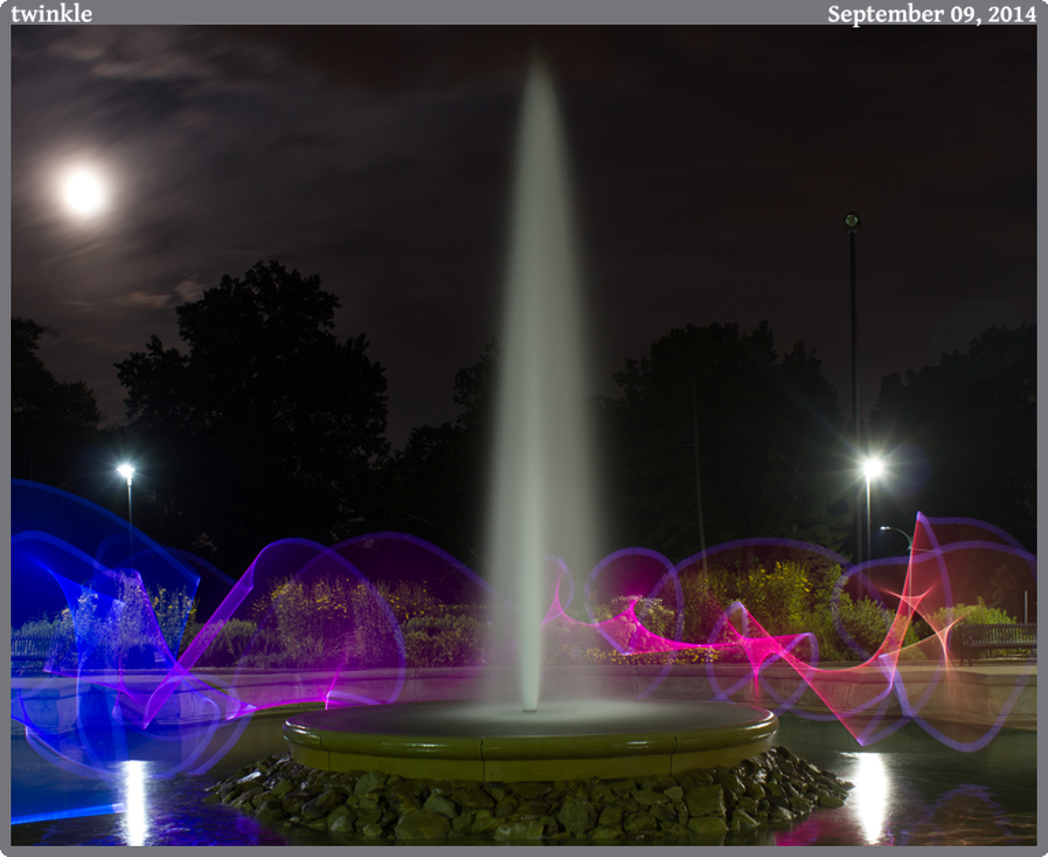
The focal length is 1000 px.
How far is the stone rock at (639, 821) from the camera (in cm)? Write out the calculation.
Endpoints: (623, 826), (655, 819)
Physical span: about 28.0 cm
Span in the image = sqrt((655 - 623)^2 + (826 - 819)^2) = 33 px
Distance = focal length * physical span / span in the image = 1000 * 28.0 / 33 = 848.5 cm
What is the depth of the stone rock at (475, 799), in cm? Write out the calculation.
Endpoints: (451, 798), (493, 799)
Physical span: about 36.6 cm
Span in the image = sqrt((493 - 451)^2 + (799 - 798)^2) = 42 px
Distance = focal length * physical span / span in the image = 1000 * 36.6 / 42 = 871.4 cm
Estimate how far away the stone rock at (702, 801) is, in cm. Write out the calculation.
Endpoints: (684, 801), (724, 801)
Physical span: about 36.0 cm
Span in the image = 724 - 684 = 40 px
Distance = focal length * physical span / span in the image = 1000 * 36.0 / 40 = 900.0 cm
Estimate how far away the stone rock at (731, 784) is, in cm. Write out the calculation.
Endpoints: (716, 770), (743, 794)
Physical span: about 34.3 cm
Span in the image = sqrt((743 - 716)^2 + (794 - 770)^2) = 36 px
Distance = focal length * physical span / span in the image = 1000 * 34.3 / 36 = 952.8 cm
